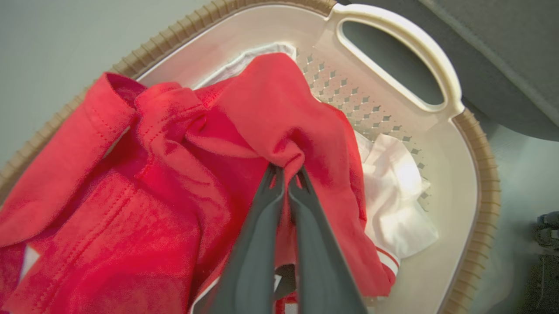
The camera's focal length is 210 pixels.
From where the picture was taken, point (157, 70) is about 0.153m away.
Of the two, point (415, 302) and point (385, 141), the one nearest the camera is point (415, 302).
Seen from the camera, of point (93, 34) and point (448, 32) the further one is point (93, 34).
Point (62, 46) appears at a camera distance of 0.277m.
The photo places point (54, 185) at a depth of 0.118m.
